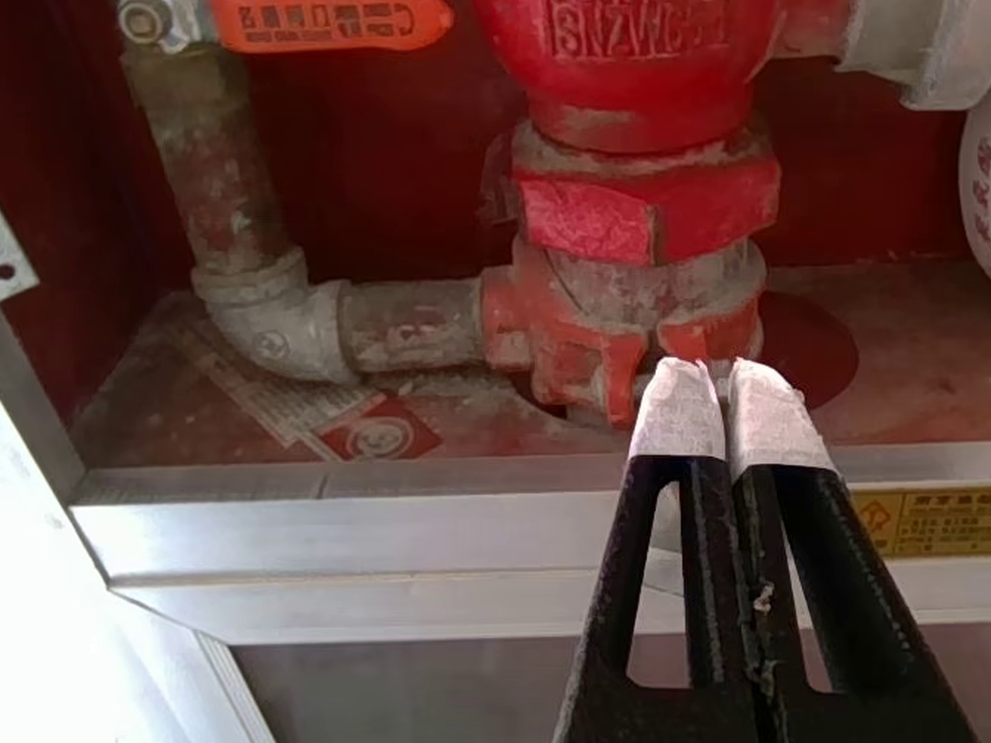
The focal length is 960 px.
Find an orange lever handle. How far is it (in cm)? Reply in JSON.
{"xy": [389, 16], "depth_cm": 27.2}
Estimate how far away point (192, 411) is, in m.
0.389
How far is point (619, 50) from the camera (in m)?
0.270
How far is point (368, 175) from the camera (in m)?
0.424
